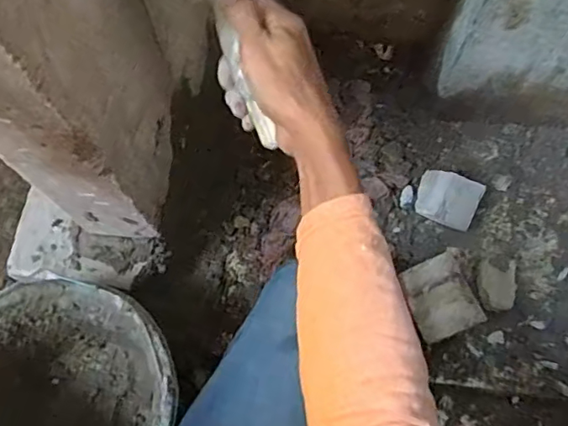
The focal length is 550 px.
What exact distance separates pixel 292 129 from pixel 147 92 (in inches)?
10.75

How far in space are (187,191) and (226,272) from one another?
0.448 ft

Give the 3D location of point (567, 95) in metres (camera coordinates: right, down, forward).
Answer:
(0.438, -0.182, 0.827)

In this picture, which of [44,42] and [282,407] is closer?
[44,42]

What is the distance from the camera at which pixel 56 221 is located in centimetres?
76.3

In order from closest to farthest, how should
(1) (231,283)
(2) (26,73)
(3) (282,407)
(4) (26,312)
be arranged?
1. (2) (26,73)
2. (3) (282,407)
3. (4) (26,312)
4. (1) (231,283)

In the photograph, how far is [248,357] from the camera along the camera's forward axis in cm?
53.2

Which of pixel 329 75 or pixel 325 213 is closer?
pixel 325 213

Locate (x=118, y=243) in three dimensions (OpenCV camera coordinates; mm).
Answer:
(-217, 40, 726)

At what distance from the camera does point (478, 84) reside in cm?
78.7

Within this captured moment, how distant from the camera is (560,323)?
30.00 inches

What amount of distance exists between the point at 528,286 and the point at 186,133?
1.816 ft

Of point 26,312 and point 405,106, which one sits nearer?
point 26,312

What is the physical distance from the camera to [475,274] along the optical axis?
2.588ft

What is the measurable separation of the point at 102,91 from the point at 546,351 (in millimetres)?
662

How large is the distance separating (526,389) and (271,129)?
0.536 meters

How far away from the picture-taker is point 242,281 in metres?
0.805

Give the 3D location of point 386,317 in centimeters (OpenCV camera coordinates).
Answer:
(7.2, 7.4, 38.5)

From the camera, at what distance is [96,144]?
497 millimetres

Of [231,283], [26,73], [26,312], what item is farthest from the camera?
[231,283]

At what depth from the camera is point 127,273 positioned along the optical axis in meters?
0.734

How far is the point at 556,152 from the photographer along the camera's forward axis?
85.9 cm

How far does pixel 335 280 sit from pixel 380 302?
0.116 feet
